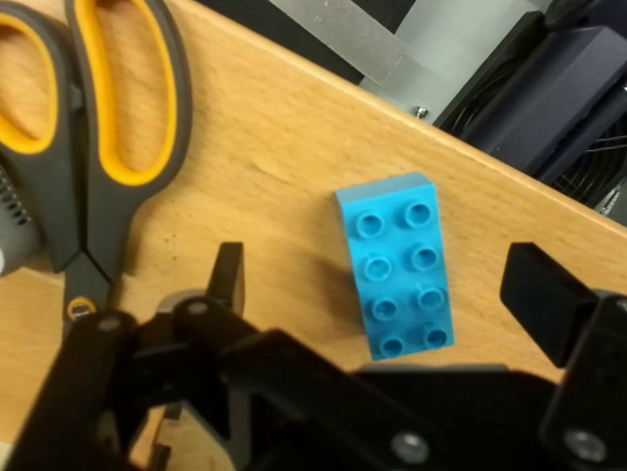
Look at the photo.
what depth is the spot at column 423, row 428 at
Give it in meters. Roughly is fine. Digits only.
0.07

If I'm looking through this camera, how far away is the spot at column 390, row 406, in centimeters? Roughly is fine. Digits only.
8

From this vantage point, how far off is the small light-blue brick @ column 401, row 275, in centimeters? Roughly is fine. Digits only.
19

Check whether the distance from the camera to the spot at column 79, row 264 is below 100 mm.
no

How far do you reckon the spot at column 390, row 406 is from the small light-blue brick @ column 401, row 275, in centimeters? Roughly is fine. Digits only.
11

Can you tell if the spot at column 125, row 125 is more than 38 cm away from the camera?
no

